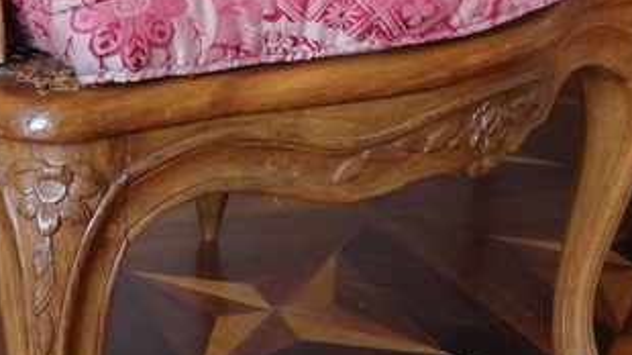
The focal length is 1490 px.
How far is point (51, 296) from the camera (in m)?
0.93
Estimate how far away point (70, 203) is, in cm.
92.5
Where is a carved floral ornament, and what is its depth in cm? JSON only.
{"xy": [459, 135], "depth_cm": 111.1}
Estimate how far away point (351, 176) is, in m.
1.05
